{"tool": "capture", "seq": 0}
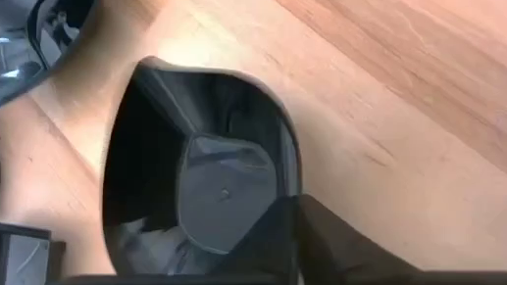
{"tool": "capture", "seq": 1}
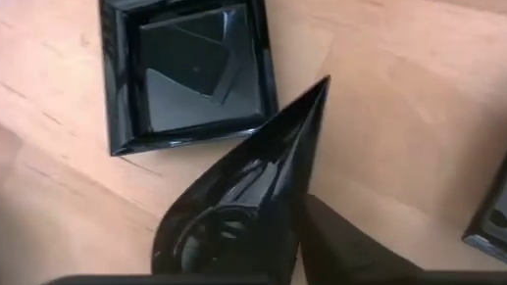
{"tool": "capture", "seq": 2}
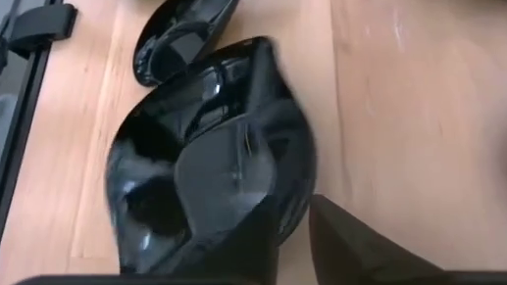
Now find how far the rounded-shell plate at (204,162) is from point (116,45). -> 13.0 centimeters
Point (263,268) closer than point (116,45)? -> yes
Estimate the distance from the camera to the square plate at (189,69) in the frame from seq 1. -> 12.9 centimeters
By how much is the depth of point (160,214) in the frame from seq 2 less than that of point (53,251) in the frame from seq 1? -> 2.4 centimeters
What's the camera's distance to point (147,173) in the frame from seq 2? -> 12.2 centimeters
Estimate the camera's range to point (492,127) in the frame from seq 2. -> 10.8 centimeters
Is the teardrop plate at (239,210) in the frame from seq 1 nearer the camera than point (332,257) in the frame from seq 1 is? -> no
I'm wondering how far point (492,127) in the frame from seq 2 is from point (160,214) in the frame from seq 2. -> 12.2 centimeters
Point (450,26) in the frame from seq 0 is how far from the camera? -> 11.6 centimeters
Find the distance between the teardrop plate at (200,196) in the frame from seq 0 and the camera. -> 13.4 centimeters
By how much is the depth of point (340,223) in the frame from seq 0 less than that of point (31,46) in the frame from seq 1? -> 7.3 centimeters
